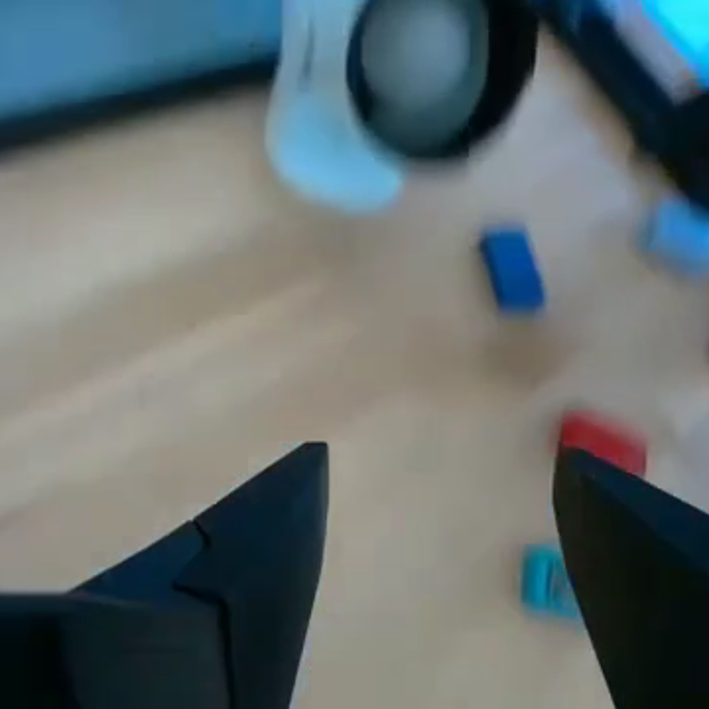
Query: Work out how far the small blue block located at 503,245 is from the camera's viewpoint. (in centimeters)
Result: About 46.8 centimeters
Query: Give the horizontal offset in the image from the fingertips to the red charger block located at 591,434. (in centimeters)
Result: Right 13.2 centimeters
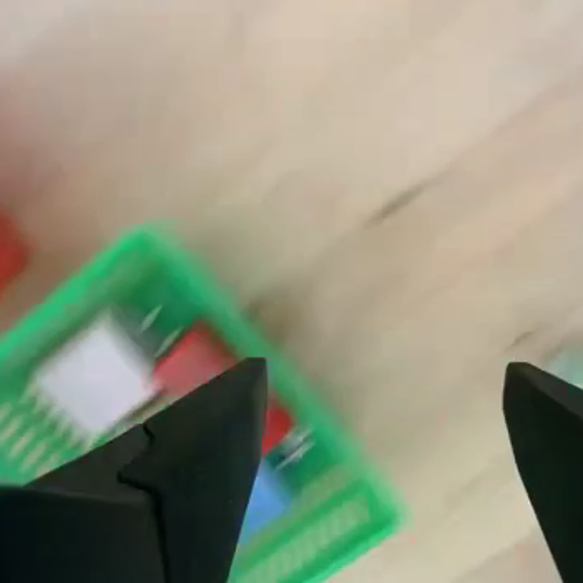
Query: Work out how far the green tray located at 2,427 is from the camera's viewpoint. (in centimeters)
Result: About 21.2 centimeters
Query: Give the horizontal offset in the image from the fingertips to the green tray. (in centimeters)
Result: Left 14.2 centimeters
